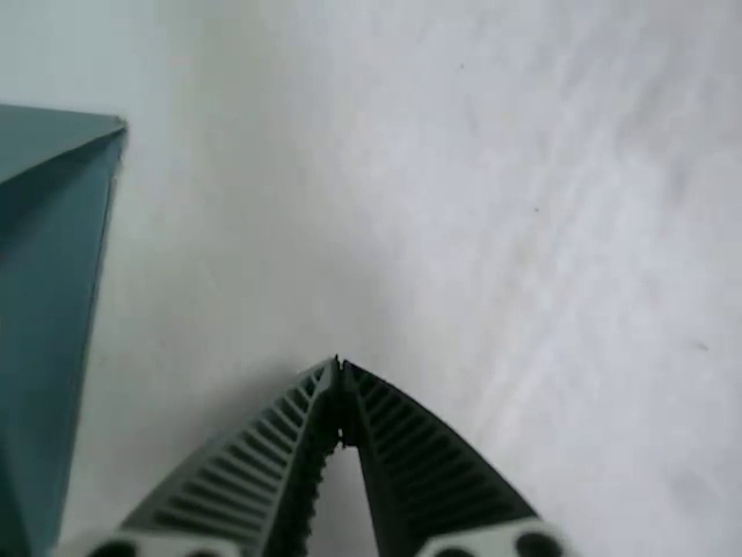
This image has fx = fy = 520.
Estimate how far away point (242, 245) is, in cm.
15.2
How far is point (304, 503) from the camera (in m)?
0.094
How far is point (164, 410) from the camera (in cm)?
15.7
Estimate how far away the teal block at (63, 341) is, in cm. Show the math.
Physical size: about 12.6 cm
Edges: (63, 110), (63, 510)
Size in pixels = 510 - 110 = 400 px
Distance from the camera = focal length * physical size / size in pixels = 520 * 12.6 / 400 = 16.4 cm
